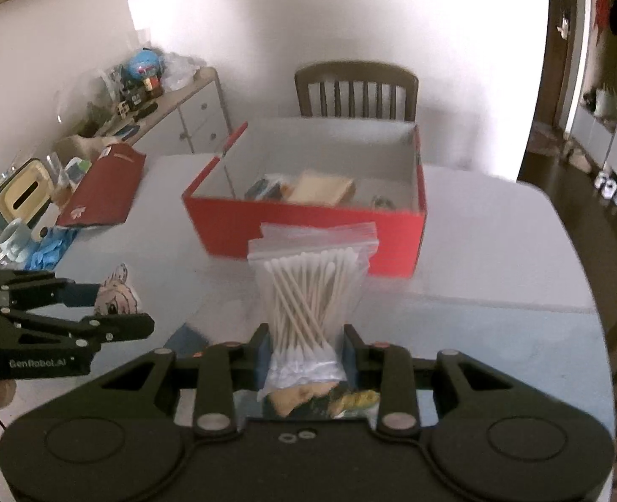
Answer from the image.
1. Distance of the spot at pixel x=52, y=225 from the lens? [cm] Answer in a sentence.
Along the camera's viewing axis, the spot at pixel x=52, y=225 is 56.5 cm out.
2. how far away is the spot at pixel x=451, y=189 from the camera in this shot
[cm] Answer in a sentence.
Relative to the camera, the spot at pixel x=451, y=189 sits at a depth of 48.2 cm.
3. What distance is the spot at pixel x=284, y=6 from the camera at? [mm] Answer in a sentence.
The camera sees the spot at pixel x=284, y=6 at a depth of 880 mm.
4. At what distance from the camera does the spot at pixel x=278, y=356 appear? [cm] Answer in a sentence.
The range from the camera to the spot at pixel x=278, y=356 is 13.7 cm.
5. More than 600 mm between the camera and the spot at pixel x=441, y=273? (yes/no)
No
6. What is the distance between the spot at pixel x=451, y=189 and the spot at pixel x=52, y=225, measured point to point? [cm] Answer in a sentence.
The segment joining the spot at pixel x=451, y=189 and the spot at pixel x=52, y=225 has a length of 85.5 cm.
